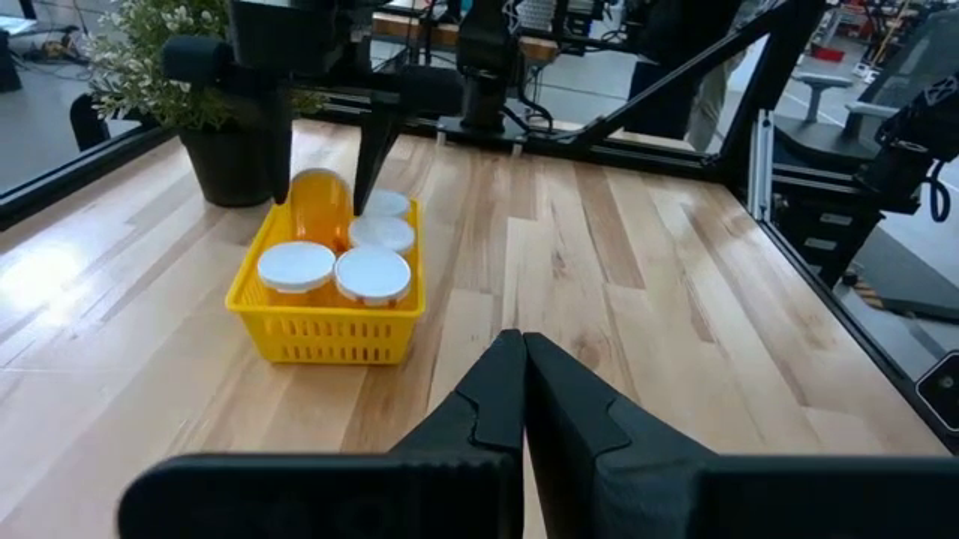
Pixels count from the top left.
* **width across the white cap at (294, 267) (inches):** 1.6
